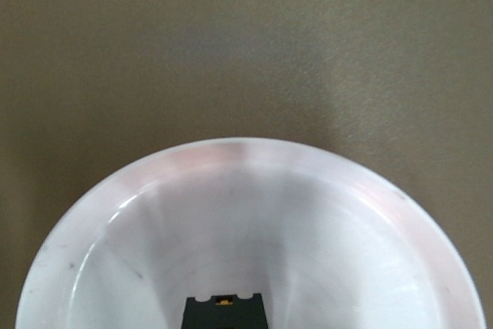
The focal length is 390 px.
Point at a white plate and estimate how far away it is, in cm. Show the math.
Location: (371, 299)
Edges: (34, 262), (479, 303)
Apparent size = √((479 - 34)² + (303 - 262)²) = 447 px
Physical size ≈ 16.8 cm
Depth = focal length × physical size / apparent size = 390 × 16.8 / 447 = 14.7 cm
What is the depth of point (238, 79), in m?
0.146
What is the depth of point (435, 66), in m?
0.143
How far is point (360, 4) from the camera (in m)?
0.139
